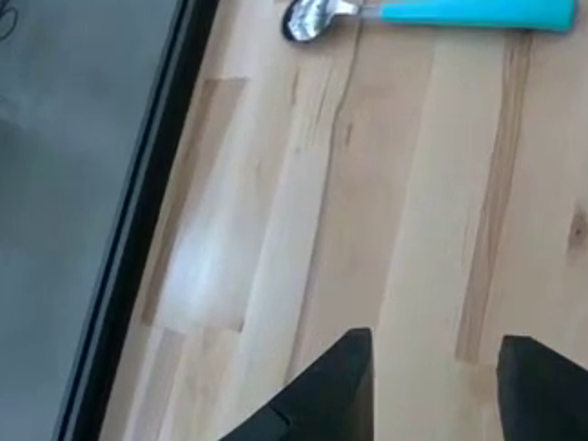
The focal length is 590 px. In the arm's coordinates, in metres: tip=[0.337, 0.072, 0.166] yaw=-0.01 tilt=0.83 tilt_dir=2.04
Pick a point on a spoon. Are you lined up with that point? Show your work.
Spoon: pixel (432, 8)
Going straight down, the gripper lands at: (584, 420)
Gap right in the picture ≈ -0.049 m
Gap up in the picture ≈ 0.217 m
Picture right, in the arm's axes = (cos(yaw), sin(yaw)) = (cos(-0.01), sin(-0.01)) = (1.000, -0.010)
Picture up, in the arm's axes = (-sin(yaw), cos(yaw)) = (0.010, 1.000)
Move = gap right × picture right + gap up × picture up = -0.049 × (1.000, -0.010) + 0.217 × (0.010, 1.000) = (-0.047, 0.217) m
New position = tip + move = (0.337, 0.072) + (-0.047, 0.217) = (0.290, 0.289) m
Length of the move = √((-0.047)² + 0.217²) = 0.222 m
Lined up (within 0.02 m)? 0.222 ≥ 0.02, so no
